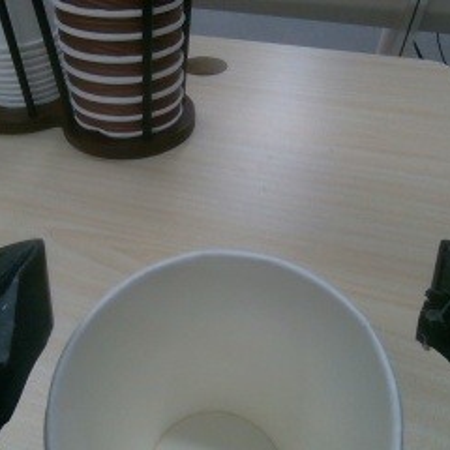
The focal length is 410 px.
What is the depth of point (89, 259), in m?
0.232
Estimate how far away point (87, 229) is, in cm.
25.0
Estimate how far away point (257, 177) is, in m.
0.284
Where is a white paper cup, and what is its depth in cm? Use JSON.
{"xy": [224, 351], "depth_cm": 13.9}
